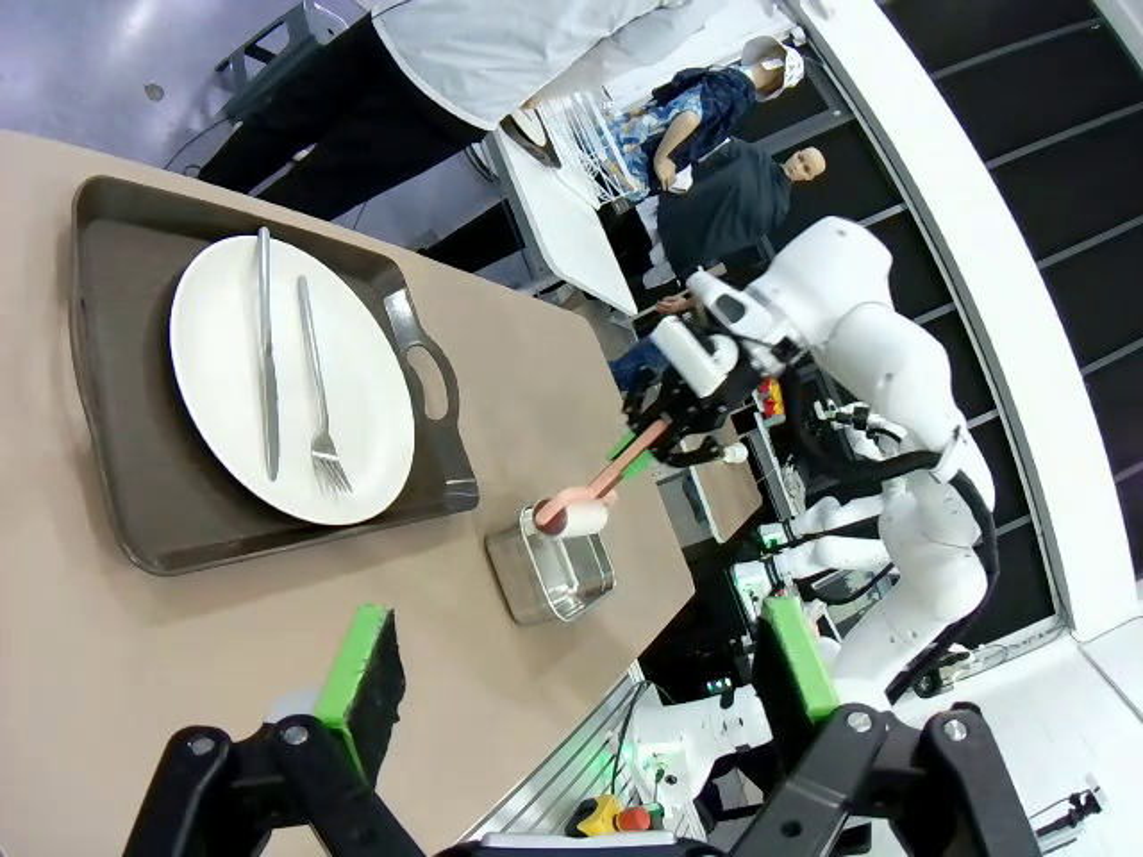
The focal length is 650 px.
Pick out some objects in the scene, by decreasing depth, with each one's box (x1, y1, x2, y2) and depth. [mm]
white table: [682, 420, 763, 543]; 2394 mm
white table: [484, 129, 638, 314]; 1407 mm
silver fork: [296, 277, 352, 493]; 485 mm
silver knife: [257, 227, 280, 480]; 453 mm
white plate: [170, 236, 414, 525]; 424 mm
brown serving tray: [70, 177, 479, 575]; 356 mm
white table: [0, 132, 693, 855]; 275 mm

